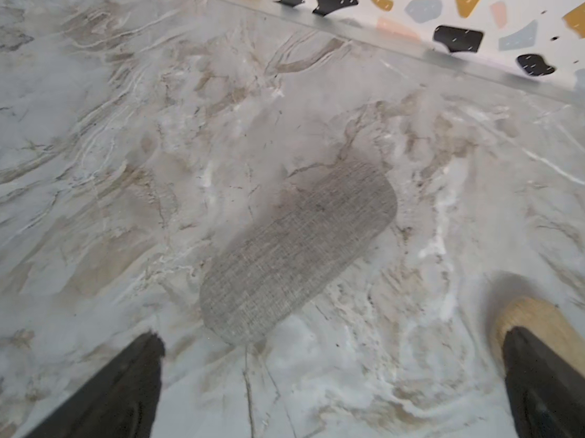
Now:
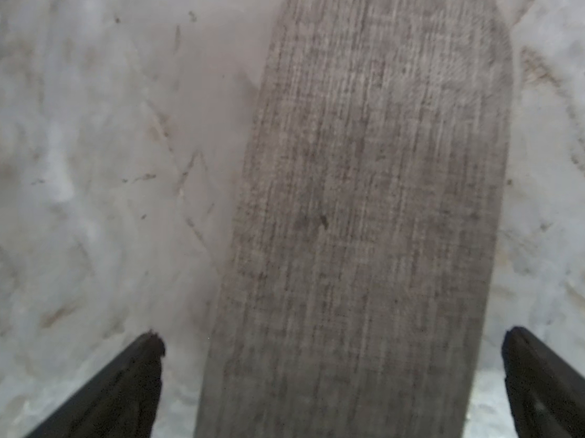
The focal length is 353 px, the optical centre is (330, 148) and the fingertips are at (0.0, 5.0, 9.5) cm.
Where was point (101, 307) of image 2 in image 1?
[205, 228]
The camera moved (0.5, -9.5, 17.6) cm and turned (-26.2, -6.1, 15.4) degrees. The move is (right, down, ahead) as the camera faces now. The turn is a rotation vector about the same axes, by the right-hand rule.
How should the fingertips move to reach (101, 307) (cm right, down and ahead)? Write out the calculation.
In image 1: (205, 228)
Lens distortion: small
With the camera's turn undone = (205, 228) rotated by (26.2, 6.1, -15.4) degrees = (251, 90)
Shift in y = 90 − 307 = -217 px
Pixels from centre = 90 − 148 = -58 px
Depth = (focal length × move down − pixels from centre × move ahead) / shift = (353 × (-9.5) − (-58) × 17.6) / (-217) = (-3353.5 − (-1020.8)) / (-217) = -2332.7 / (-217) = 10.7 cm
Right of the camera ≈ -6.9 cm
Down from the camera ≈ 4.5 cm
Offset = (right, down, depth) − fingertips = (-6.9, 4.5, 10.7) − (0.0, 5.0, 9.5) = (-6.9, -0.5, 1.2) cm
Between the fingers? no
